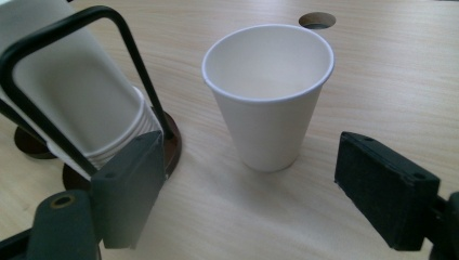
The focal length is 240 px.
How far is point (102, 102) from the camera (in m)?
0.14
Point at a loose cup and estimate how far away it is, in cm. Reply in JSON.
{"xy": [267, 92], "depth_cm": 18.5}
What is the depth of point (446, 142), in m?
0.18
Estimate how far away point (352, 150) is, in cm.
8.7
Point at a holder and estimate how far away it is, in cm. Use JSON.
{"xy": [172, 137], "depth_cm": 21.1}
